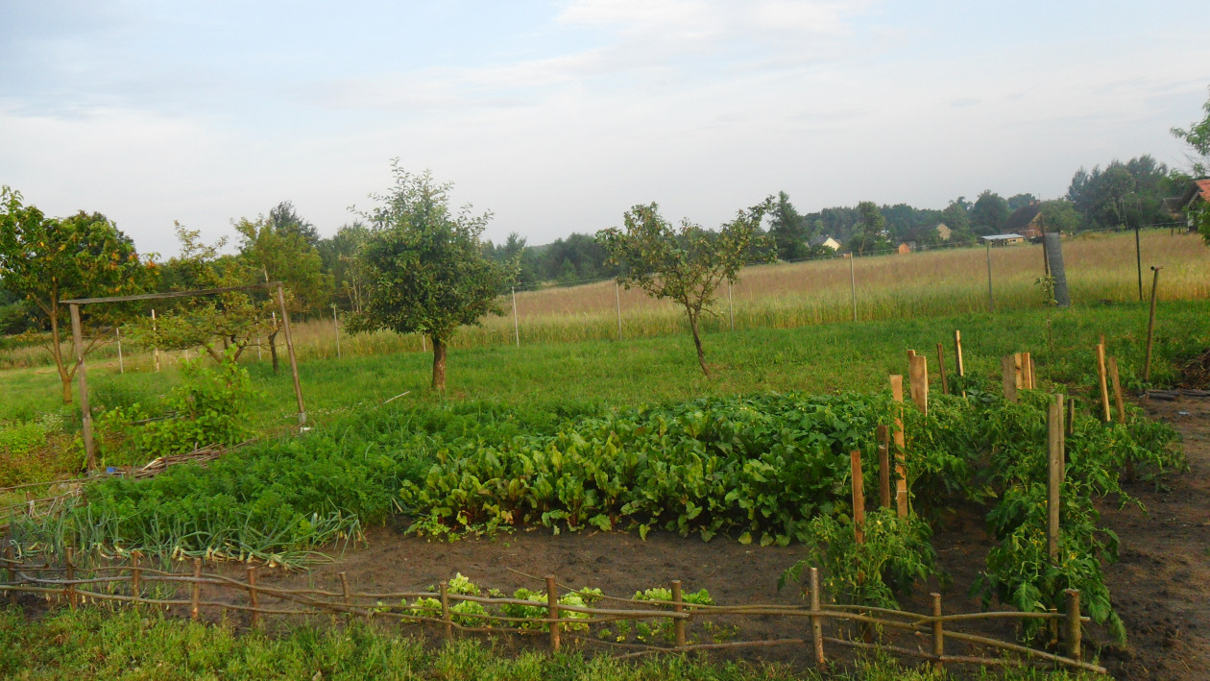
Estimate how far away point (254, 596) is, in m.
4.395
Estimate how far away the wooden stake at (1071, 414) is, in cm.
523.4
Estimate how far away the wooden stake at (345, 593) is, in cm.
427.3
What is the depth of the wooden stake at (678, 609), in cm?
377.3
